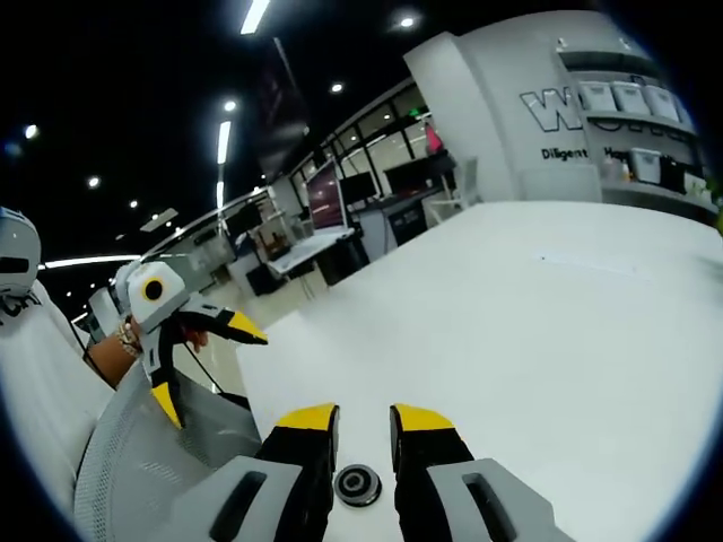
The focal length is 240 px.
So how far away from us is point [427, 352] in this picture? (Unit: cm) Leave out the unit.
31.3

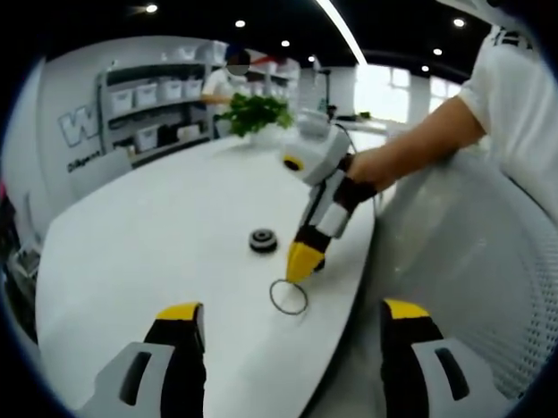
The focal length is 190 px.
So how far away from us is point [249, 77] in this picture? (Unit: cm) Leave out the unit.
294.1

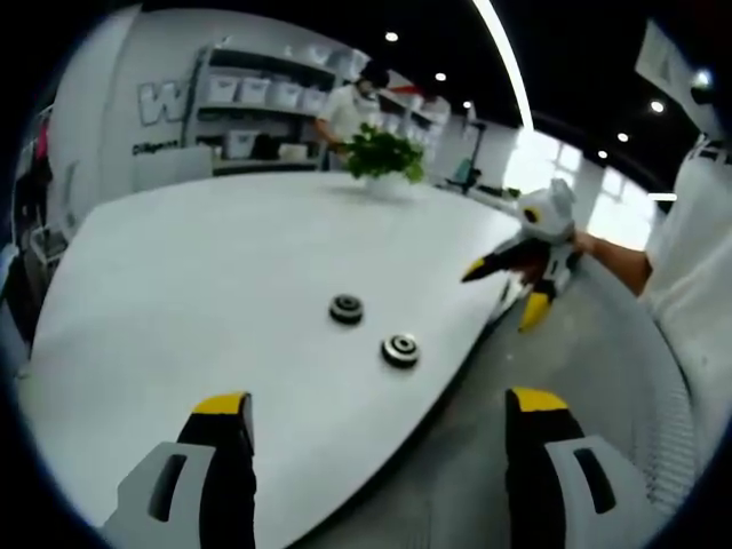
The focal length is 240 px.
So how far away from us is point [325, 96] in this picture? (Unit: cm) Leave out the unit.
190.9

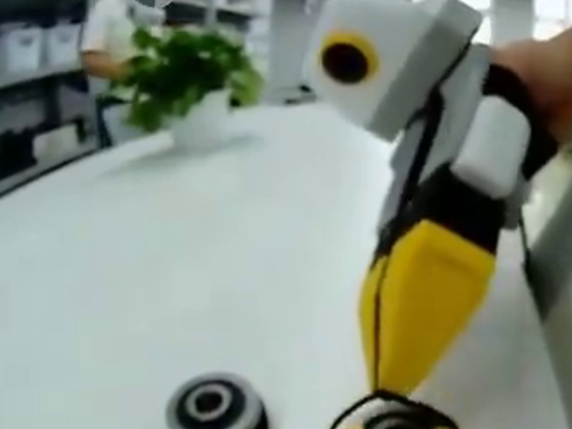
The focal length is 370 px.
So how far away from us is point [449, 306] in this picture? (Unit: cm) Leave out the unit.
9.5

